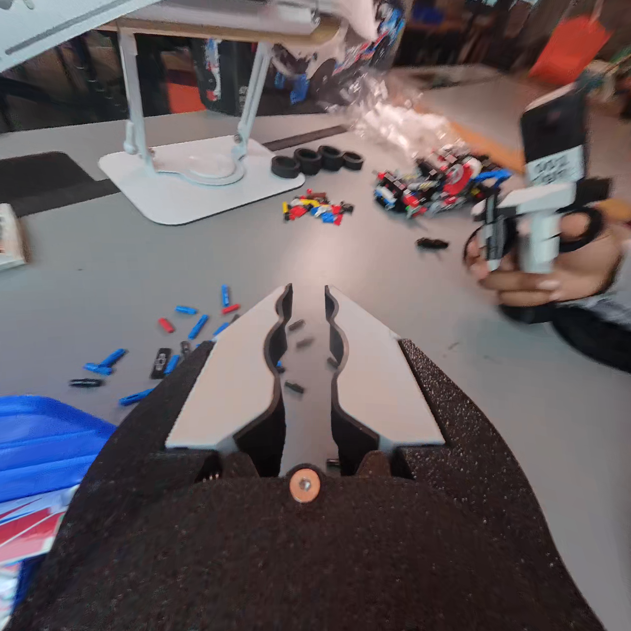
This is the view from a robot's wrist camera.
Question: I need to know which is nearer the camera, the partly built brick model at (440,187) or the grey table at (375,273).
Answer: the grey table

Question: Given the point at (464,88) and the point at (590,231), return the one farther from the camera.
Answer: the point at (464,88)

Question: How far away does the point at (356,223) sit from the point where this was shot in millimeters? No need to be exact.
Answer: approx. 358 millimetres

Question: So is the point at (386,552) further from the camera than 89 millimetres, would you say?
Answer: no

Question: Is the point at (553,276) further away from the camera than the point at (204,59)?
Answer: no

